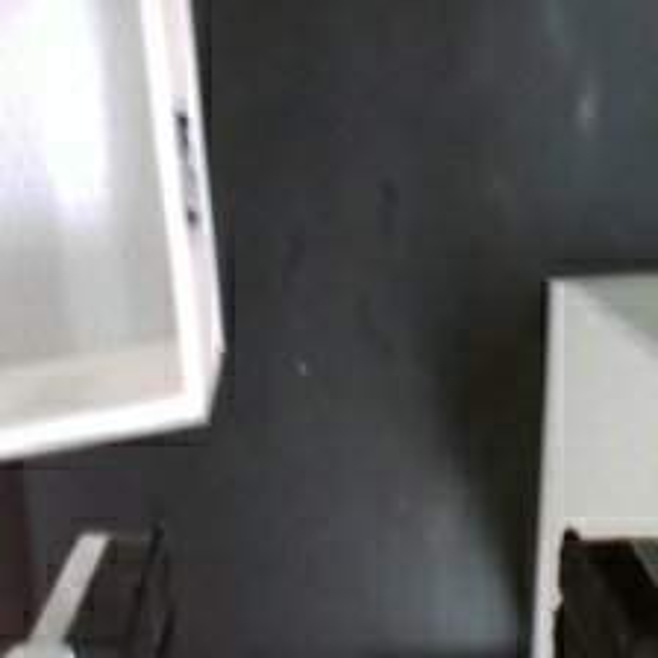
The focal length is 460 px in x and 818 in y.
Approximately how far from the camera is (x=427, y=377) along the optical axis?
0.645 ft

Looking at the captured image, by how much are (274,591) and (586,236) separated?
15.8 centimetres

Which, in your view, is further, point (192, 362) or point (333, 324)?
point (333, 324)

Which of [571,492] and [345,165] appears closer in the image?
[345,165]

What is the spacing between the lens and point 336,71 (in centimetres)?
17.5

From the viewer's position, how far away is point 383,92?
178 mm

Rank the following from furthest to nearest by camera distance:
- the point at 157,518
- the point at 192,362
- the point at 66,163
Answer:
1. the point at 157,518
2. the point at 66,163
3. the point at 192,362

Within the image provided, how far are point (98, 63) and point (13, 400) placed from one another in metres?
0.07

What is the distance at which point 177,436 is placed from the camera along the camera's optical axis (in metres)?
0.19

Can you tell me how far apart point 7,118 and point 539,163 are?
20.0 cm

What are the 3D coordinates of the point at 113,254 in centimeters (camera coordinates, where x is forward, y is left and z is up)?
(17.5, 8.3, 1.5)

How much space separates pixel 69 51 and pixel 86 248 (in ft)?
0.13

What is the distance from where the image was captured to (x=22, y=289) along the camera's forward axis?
0.17 m

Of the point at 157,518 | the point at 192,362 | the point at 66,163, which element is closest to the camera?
the point at 192,362

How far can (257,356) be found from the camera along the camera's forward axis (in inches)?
7.42

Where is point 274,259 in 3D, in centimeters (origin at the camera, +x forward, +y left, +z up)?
(18.3, 2.3, 1.4)

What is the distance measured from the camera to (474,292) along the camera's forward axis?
193 mm

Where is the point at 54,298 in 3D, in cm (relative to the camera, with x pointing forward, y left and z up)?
(17.5, 10.5, 0.5)

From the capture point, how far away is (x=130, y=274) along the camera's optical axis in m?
0.18

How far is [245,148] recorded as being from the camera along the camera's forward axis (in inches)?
6.94

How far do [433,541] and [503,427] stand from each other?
42mm

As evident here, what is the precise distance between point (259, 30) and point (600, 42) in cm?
13.3
